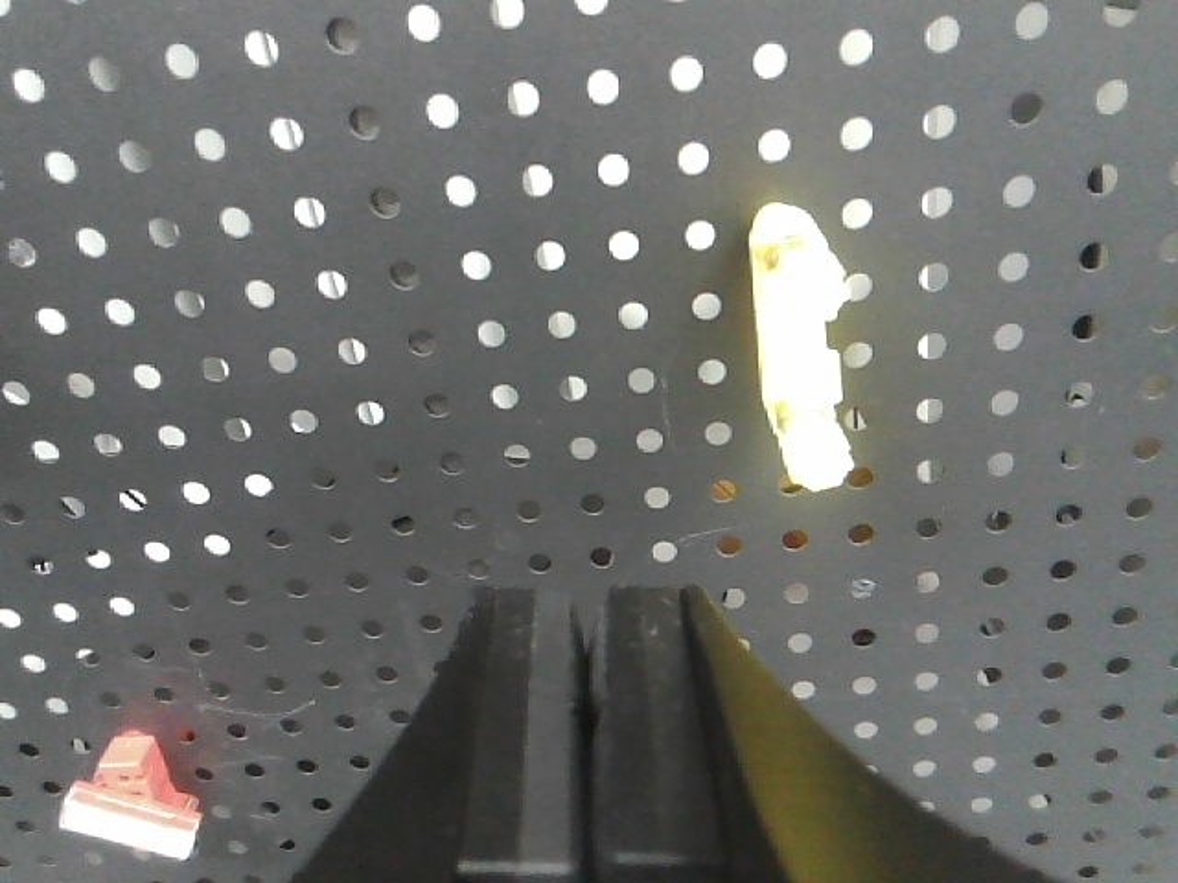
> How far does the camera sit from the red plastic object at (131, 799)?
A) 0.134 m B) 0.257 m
B)
